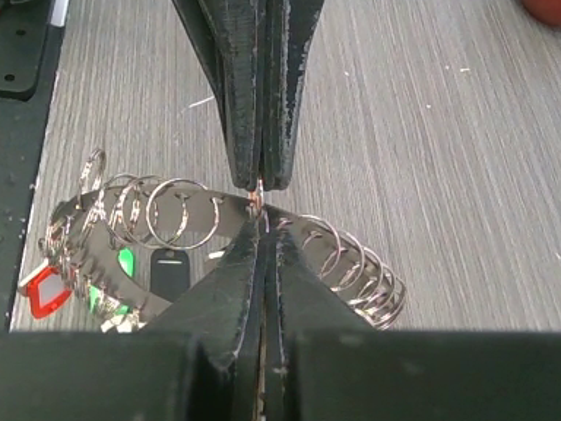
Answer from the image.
Q1. From the camera's point of view, is the spot at (135,127) or the spot at (430,383) farther away?
A1. It would be the spot at (135,127).

Q2. From the camera's point of view, is the spot at (29,328) or the spot at (284,290) farther away?
A2. It would be the spot at (29,328).

Q3. From the camera's point of view, is the spot at (216,70) or the spot at (322,84) farther away?
A3. It would be the spot at (322,84).

Q4. Find the depth of the spot at (140,78). Measure in cm. No need to be exact.
A4. 40 cm, roughly.

